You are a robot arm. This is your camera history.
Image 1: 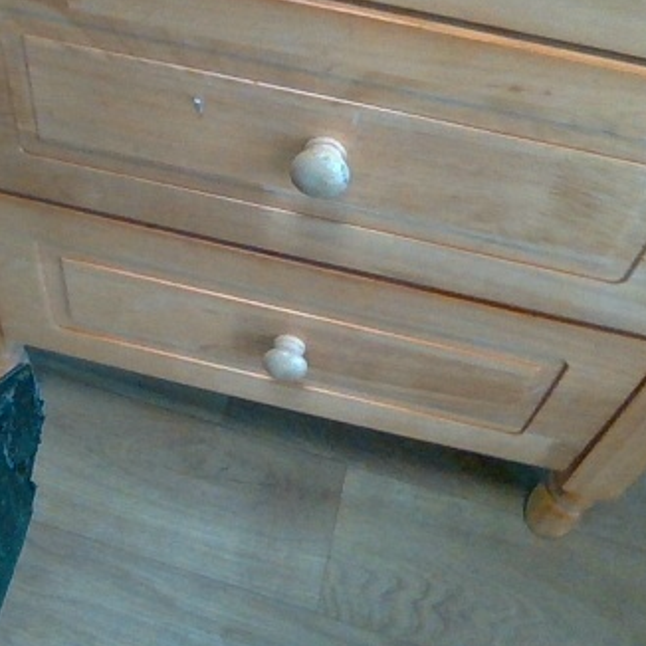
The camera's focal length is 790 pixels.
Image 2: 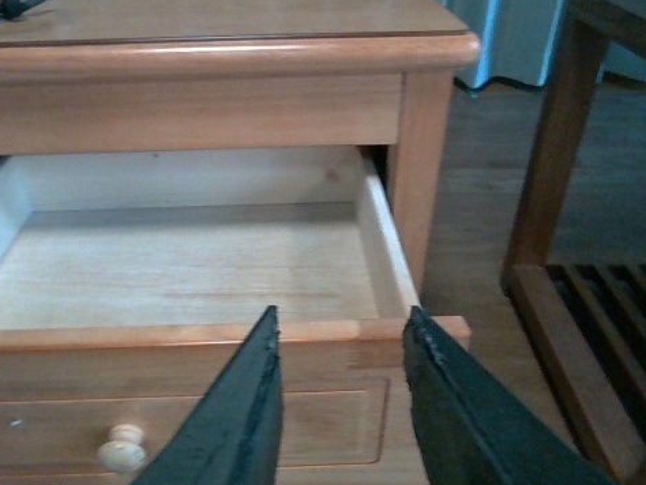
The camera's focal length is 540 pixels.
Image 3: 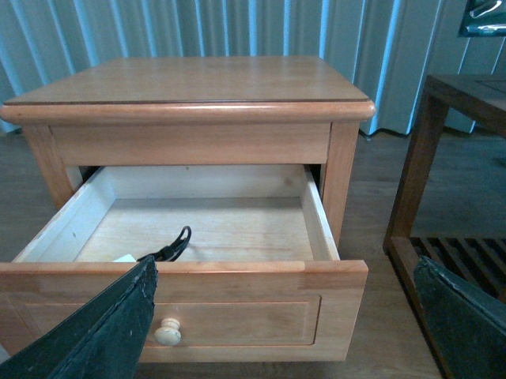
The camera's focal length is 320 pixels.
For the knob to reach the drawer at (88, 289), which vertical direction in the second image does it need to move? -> up
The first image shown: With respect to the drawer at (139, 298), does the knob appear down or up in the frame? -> up
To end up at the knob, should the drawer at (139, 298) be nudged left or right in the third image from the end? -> right
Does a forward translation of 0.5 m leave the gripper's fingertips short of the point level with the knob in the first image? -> no
